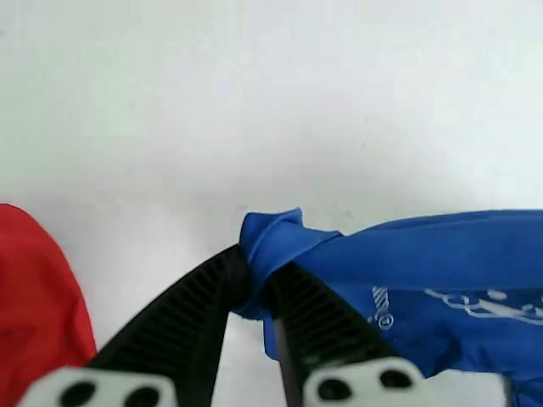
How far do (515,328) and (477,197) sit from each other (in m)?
0.130

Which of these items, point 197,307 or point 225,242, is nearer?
point 197,307

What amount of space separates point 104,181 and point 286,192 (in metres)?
0.186

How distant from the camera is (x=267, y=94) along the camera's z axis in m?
0.414

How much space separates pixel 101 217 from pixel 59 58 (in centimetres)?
21.0

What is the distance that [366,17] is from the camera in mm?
435

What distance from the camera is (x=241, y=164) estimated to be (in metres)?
0.390

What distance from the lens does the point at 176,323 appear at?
0.095 metres

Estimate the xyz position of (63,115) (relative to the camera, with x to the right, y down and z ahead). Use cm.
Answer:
(-22.9, -9.6, 42.4)

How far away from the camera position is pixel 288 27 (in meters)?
0.438

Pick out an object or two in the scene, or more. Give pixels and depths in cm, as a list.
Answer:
- red cloth [34,297]: 32.6 cm

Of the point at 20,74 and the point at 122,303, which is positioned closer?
the point at 122,303

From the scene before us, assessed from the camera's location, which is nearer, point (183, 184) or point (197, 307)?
point (197, 307)

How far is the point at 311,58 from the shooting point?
424 mm

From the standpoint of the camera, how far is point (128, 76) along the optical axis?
434 millimetres

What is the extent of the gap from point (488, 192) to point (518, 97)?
112mm

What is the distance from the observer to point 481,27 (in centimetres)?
42.2

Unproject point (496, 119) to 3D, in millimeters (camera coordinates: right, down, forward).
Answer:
(228, -85, 389)
